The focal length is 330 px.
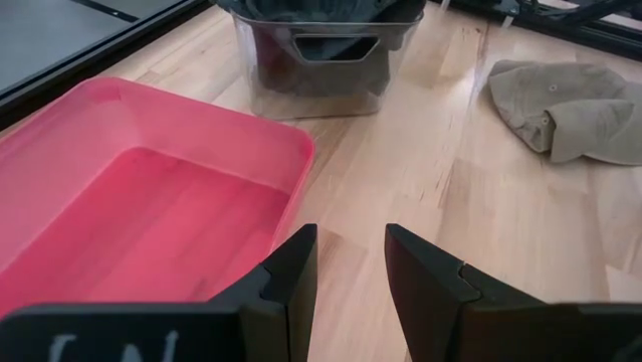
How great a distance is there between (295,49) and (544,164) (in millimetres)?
284

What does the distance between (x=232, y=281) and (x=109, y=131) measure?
167 millimetres

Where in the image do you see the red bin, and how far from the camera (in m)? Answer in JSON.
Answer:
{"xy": [151, 191], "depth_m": 0.271}

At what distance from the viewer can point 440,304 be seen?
65mm

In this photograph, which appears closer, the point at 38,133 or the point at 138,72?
the point at 38,133

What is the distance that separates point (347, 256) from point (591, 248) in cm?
21.9

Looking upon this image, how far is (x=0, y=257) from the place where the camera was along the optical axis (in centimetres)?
21.9

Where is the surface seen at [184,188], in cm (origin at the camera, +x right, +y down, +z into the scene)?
(-11.7, 0.7, 27.8)

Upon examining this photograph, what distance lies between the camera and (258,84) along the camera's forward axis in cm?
32.3

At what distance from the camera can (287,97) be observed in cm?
33.4

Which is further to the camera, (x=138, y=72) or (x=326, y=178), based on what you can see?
(x=138, y=72)

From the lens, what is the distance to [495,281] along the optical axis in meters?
0.065

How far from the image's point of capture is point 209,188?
0.281m

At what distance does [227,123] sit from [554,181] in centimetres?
32.4

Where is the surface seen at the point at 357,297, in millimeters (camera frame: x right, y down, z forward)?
(26, 85, 236)

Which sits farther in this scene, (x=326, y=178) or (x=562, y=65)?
(x=562, y=65)

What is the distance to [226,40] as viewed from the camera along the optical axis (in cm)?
43.0

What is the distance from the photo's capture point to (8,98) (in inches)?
11.61
